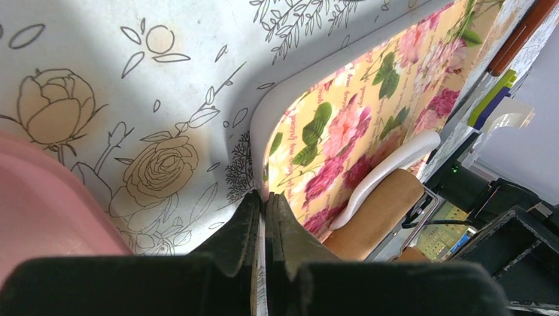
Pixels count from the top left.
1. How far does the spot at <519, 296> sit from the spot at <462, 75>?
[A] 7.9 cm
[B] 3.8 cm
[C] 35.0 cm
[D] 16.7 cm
D
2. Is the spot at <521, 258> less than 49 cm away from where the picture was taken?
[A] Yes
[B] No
A
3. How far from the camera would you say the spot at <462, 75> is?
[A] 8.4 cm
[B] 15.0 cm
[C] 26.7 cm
C
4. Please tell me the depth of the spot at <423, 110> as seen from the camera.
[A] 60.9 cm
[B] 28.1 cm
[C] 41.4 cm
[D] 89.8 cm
B
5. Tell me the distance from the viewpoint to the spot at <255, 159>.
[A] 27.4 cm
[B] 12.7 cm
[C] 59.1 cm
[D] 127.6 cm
B
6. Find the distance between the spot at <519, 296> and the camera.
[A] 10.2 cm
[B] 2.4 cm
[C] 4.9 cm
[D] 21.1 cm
D
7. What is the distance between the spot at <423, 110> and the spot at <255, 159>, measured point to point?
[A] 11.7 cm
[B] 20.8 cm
B
